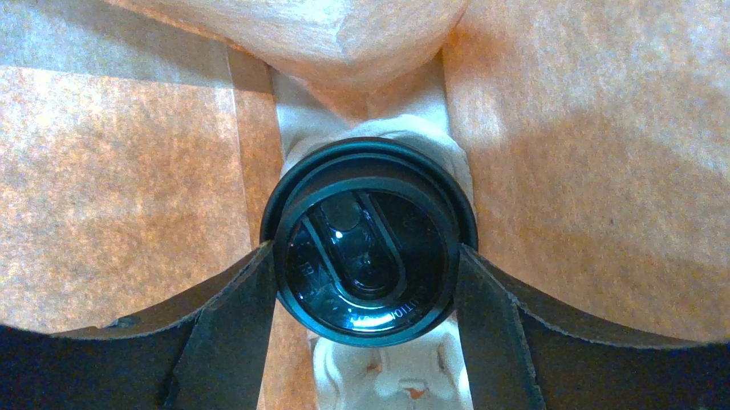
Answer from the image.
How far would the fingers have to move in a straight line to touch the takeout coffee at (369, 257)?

0.6 centimeters.

